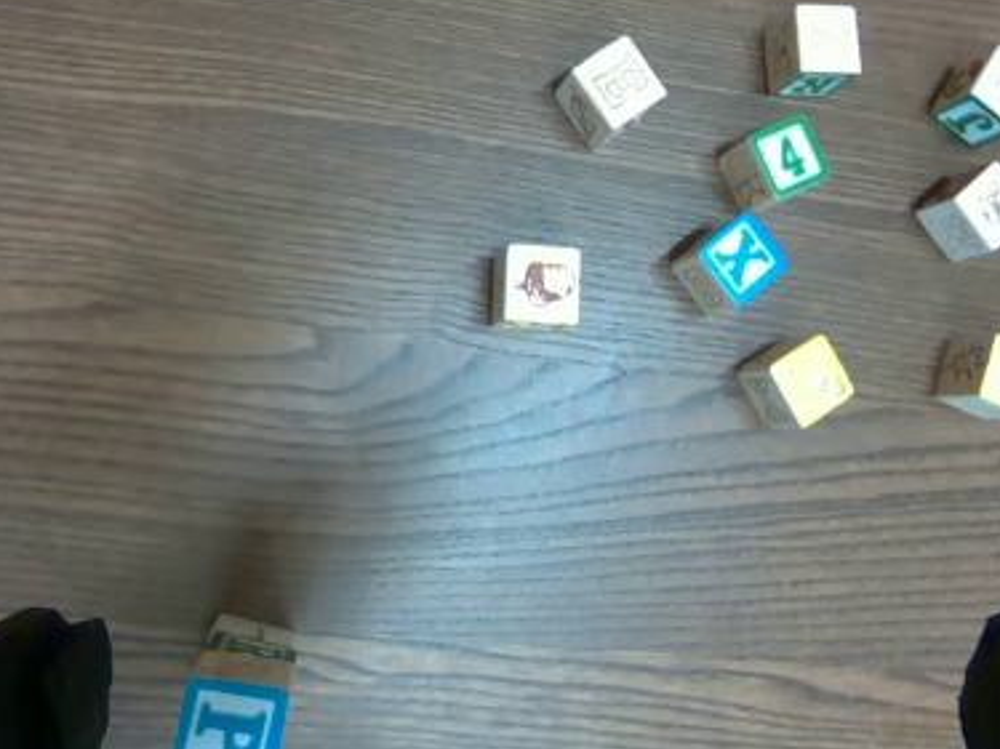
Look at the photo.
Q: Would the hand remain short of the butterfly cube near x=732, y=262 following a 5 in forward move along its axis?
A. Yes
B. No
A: A. Yes
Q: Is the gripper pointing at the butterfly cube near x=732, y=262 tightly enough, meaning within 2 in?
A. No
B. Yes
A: A. No
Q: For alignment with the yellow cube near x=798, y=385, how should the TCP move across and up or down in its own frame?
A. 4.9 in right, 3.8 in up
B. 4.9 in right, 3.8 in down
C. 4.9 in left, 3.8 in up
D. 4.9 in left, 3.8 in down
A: B. 4.9 in right, 3.8 in down
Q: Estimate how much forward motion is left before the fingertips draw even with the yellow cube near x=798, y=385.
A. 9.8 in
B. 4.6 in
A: A. 9.8 in
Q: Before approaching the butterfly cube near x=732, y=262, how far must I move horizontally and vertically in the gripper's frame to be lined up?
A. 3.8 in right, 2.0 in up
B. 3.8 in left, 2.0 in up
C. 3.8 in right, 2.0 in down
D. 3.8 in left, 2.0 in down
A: C. 3.8 in right, 2.0 in down
